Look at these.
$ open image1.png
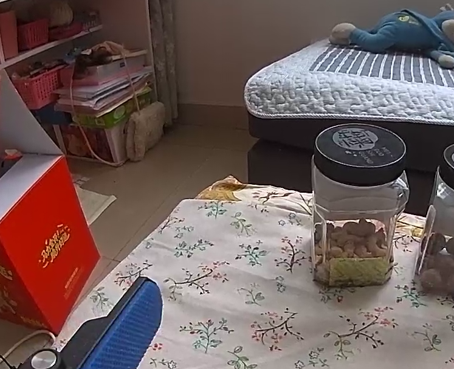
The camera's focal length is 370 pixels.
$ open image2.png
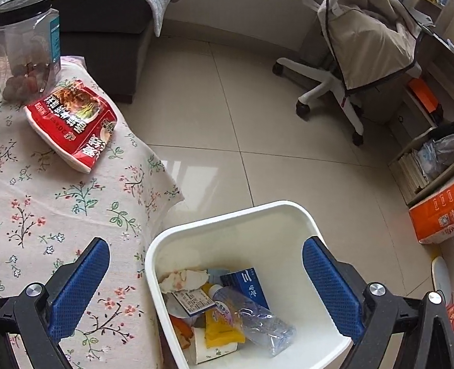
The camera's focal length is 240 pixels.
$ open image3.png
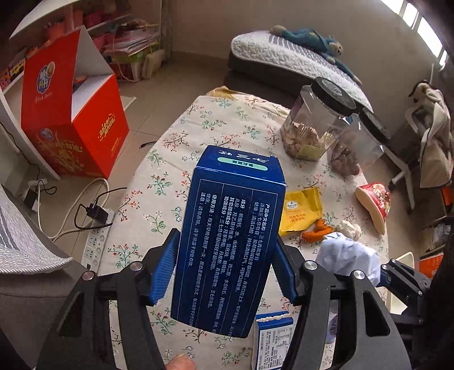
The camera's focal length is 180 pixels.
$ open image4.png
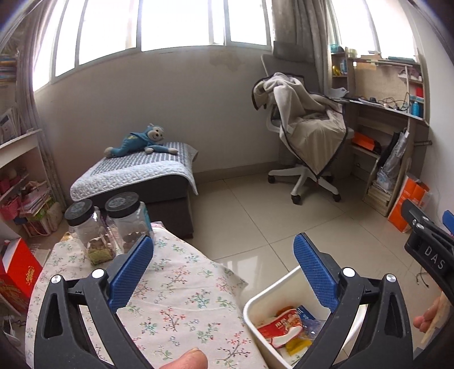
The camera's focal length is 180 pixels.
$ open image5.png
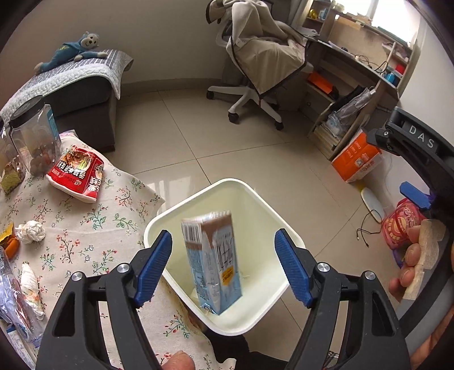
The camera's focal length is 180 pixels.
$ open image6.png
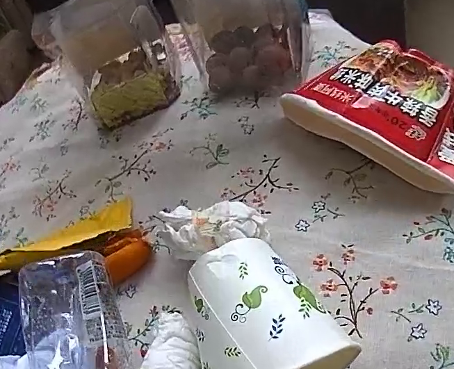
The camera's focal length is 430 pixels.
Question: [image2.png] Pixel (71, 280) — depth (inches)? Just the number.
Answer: 3

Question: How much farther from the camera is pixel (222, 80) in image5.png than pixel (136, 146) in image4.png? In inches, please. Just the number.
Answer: 14

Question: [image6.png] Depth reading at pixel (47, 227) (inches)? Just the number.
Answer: 14

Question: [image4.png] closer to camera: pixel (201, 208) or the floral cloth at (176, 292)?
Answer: floral cloth at (176, 292)

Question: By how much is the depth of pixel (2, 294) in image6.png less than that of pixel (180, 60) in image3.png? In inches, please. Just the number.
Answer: 28

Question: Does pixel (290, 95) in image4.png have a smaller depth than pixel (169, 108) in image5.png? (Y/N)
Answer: Y

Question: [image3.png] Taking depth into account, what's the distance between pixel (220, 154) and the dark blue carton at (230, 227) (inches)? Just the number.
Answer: 2

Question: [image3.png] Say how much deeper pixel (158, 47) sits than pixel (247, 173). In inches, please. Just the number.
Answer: 27

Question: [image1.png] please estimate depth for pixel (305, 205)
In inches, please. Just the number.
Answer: 20

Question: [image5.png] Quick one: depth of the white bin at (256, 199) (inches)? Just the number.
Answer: 13

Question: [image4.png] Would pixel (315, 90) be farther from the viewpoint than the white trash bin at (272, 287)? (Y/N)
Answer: Y

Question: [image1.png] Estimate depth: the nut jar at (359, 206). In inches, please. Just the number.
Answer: 13

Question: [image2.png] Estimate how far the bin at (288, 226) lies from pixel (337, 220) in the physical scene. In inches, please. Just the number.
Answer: 18

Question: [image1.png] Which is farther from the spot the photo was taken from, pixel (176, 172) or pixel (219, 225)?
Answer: pixel (176, 172)

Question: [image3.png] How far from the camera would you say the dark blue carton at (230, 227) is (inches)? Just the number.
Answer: 4

